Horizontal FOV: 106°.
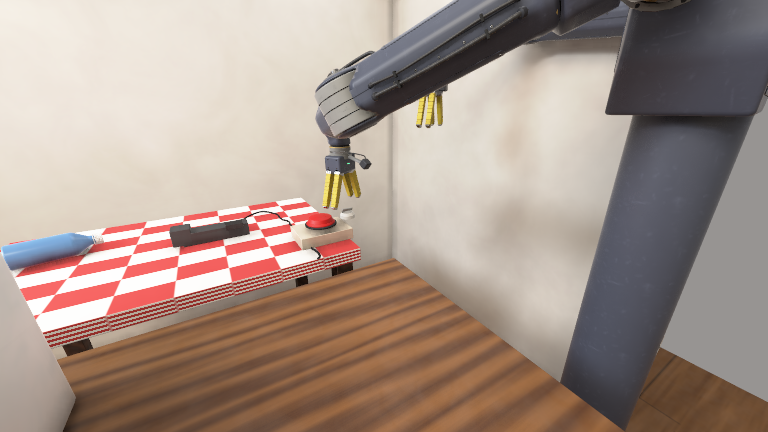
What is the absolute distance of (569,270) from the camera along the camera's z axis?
1072 mm

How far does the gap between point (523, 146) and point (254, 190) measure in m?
1.317

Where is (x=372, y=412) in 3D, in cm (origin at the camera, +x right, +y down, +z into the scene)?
(-1.5, 26.1, 38.8)

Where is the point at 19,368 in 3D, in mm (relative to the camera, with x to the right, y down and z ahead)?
(-396, 166, 317)

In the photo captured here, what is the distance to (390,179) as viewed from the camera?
1.998 meters

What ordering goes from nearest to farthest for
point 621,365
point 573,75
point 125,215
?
1. point 621,365
2. point 573,75
3. point 125,215

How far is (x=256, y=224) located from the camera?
102.3 centimetres

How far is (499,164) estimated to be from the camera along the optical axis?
1246mm

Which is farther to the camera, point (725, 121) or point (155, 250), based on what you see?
point (155, 250)

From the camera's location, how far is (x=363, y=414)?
38.5 cm

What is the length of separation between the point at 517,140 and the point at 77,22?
1711 millimetres

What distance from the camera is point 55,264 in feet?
2.520

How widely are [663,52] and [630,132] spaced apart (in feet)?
0.543

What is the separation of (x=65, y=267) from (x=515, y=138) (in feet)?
4.827

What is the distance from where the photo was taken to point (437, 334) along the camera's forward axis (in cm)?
52.0

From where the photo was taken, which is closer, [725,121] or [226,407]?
[226,407]

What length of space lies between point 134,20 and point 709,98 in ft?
5.669

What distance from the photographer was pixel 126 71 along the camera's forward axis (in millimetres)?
1181

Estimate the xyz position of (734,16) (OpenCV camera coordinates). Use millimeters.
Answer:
(431, -245, 359)

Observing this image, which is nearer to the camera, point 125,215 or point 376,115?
point 376,115

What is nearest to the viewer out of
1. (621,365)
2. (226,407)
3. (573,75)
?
(226,407)

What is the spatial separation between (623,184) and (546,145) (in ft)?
1.823

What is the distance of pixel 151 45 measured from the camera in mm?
1196
